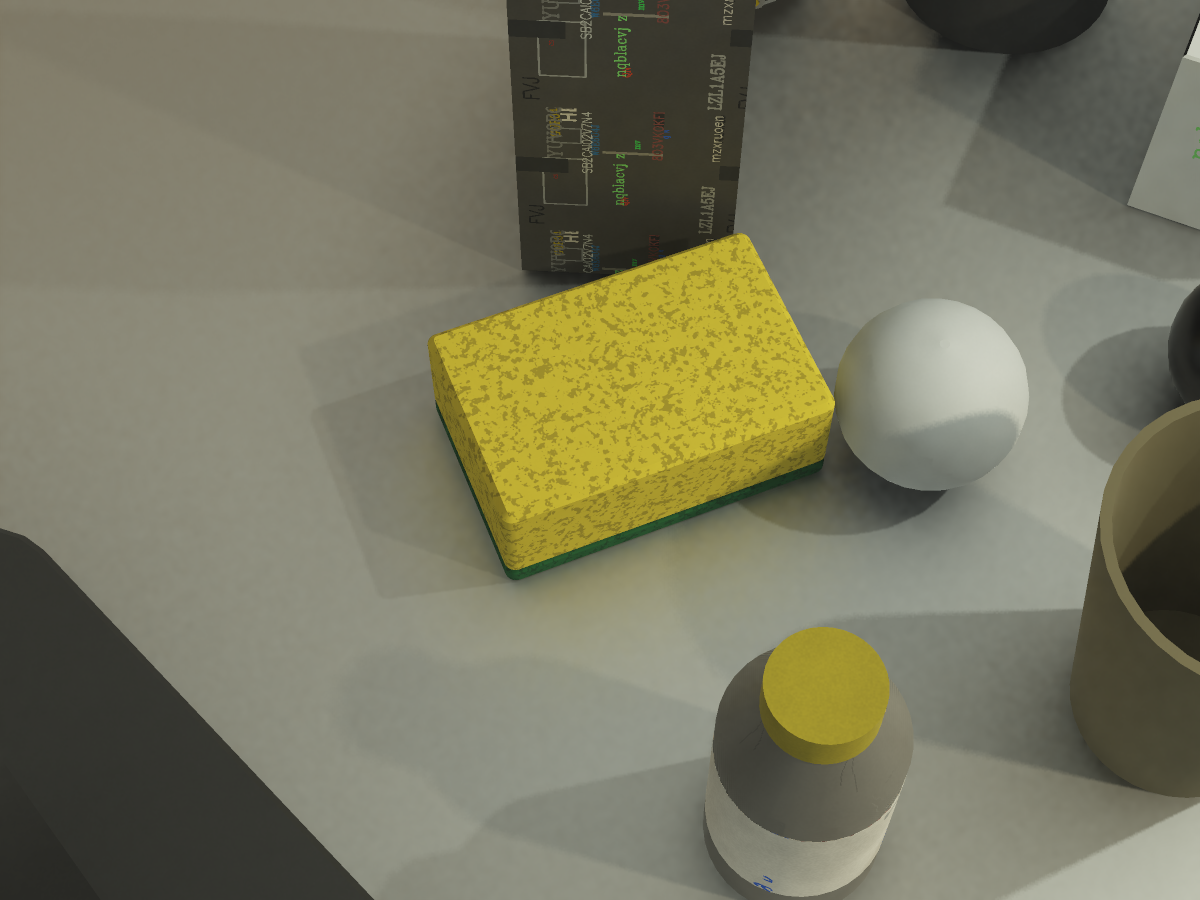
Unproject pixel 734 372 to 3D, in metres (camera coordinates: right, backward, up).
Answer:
(0.039, -0.608, 0.023)

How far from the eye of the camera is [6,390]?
2.138ft

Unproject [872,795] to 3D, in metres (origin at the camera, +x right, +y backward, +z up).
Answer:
(0.066, -0.509, -0.084)

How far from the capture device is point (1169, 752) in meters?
0.552

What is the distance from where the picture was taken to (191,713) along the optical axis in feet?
1.934

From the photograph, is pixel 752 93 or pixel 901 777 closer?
pixel 901 777

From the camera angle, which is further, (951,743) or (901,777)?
(951,743)

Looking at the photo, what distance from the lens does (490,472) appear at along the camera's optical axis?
59.2 cm

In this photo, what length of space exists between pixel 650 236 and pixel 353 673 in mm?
164

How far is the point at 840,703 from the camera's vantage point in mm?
492

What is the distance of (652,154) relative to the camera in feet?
2.019

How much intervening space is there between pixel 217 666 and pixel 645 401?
146mm

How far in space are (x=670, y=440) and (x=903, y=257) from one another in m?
0.126

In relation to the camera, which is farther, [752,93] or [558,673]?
[752,93]

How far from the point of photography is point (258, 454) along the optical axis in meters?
0.641

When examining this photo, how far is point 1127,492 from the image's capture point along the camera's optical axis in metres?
0.539

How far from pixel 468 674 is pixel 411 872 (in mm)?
61

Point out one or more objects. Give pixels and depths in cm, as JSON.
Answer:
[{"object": "sponge", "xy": [629, 404], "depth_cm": 60.3}]
